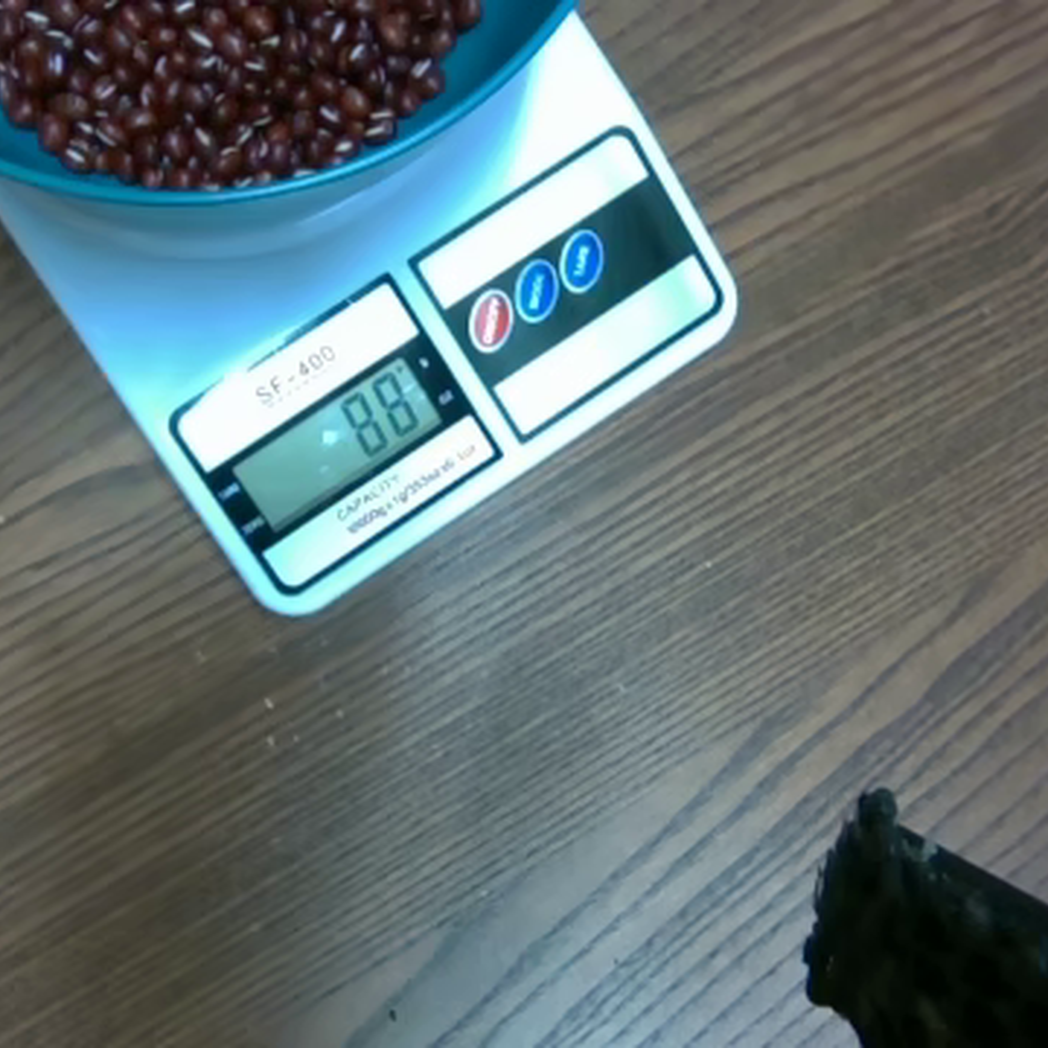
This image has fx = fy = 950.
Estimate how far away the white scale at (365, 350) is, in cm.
24.4
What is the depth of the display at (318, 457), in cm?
24.8
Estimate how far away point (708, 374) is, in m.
0.269
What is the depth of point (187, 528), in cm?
25.9
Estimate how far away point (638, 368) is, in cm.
25.2
